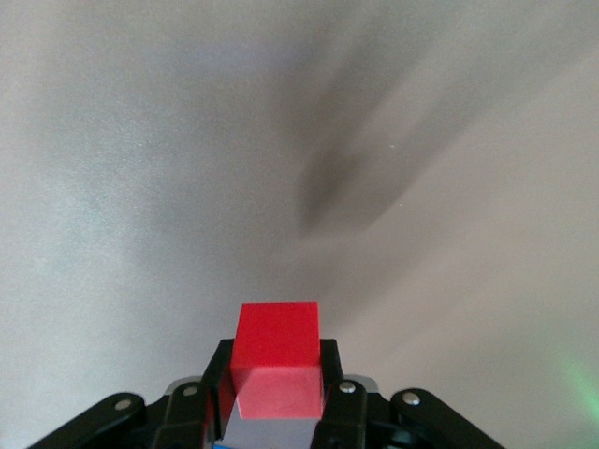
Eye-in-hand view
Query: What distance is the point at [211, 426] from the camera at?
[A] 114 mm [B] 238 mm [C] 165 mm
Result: A
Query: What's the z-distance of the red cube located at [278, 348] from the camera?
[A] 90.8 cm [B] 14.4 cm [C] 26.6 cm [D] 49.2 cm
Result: B
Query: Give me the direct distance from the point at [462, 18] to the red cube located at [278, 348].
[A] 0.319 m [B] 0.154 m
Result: B
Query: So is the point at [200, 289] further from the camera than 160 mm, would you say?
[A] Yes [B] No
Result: A
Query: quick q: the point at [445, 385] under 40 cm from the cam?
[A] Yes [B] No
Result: A
